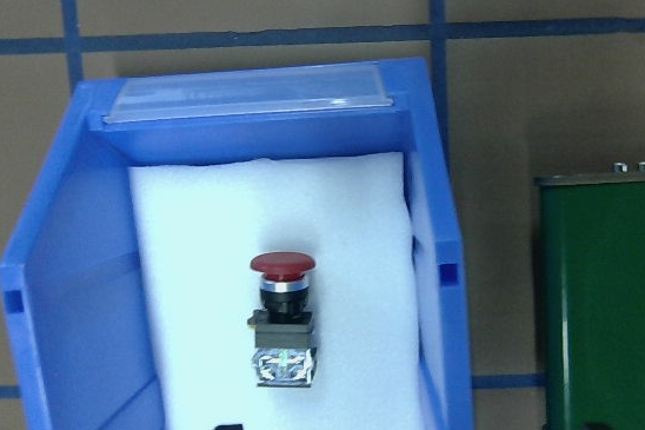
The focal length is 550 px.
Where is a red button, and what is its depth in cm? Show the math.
Pixel: (280, 266)
Endpoints: (251, 266), (313, 266)
Span in the image = 313 − 251 = 62 px
Actual span ≈ 3.6 cm
Depth = focal length × actual span / span in the image = 550 × 3.6 / 62 = 31.9 cm
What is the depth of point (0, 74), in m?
0.359
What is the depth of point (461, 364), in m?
0.240
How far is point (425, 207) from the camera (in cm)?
25.2
